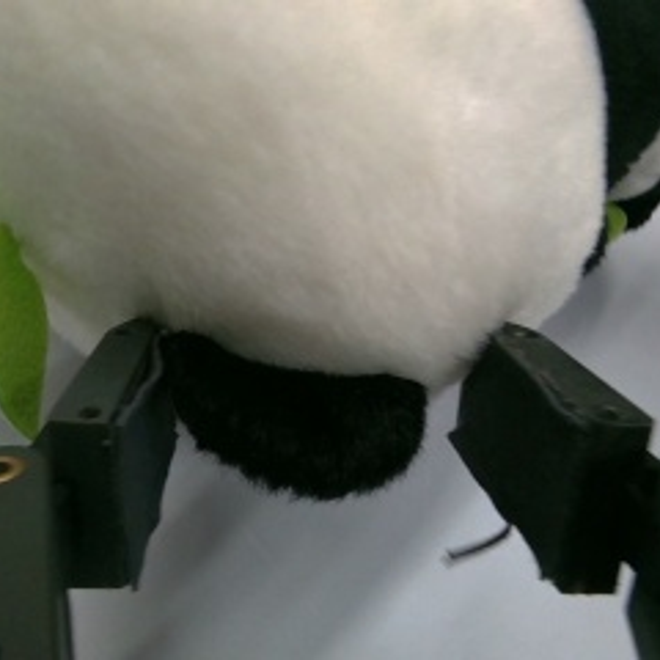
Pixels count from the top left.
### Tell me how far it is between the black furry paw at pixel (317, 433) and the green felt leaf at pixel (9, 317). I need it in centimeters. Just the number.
5.3

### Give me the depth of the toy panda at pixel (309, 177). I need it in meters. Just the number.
0.087

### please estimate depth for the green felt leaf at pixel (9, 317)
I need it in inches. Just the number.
3.8

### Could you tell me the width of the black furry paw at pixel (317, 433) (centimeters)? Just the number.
1.9

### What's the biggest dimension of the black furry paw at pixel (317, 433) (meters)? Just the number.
0.040

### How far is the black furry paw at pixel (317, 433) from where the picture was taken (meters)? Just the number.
0.096

